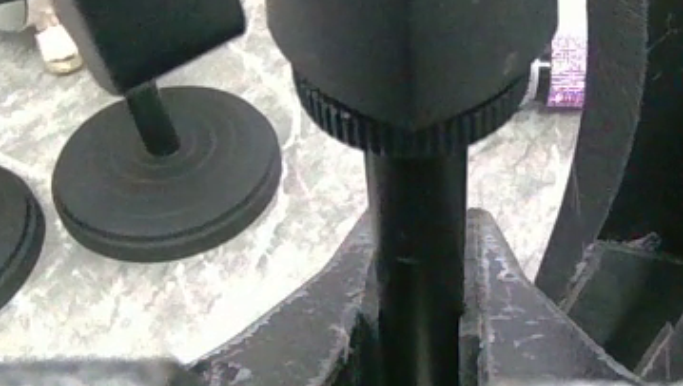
Input: How far does point (33, 8) lie from the point of view of this shot?
A. 0.463 m
B. 1.712 m
C. 0.891 m
D. 3.290 m
Output: A
Input: How far does point (429, 347) lie from the point of view of this shot?
A. 0.101 m
B. 0.072 m
C. 0.051 m
Output: A
Input: How far does point (427, 107) lie from the point of view of this shot?
A. 0.133 m
B. 0.235 m
C. 0.075 m
Output: C
Input: How far does point (352, 343) lie from the point of view of this shot?
A. 0.089 m
B. 0.040 m
Output: A
Input: How far does point (120, 223) lie from the point of view of this shot?
A. 0.594 m
B. 0.866 m
C. 0.408 m
Output: C
Input: How far does point (364, 12) lie from the point of view of this shot?
A. 0.296 m
B. 0.071 m
C. 0.114 m
D. 0.184 m
Output: B
Input: what depth is point (657, 267) at
A. 0.154 m
B. 0.098 m
C. 0.242 m
D. 0.063 m
Output: A
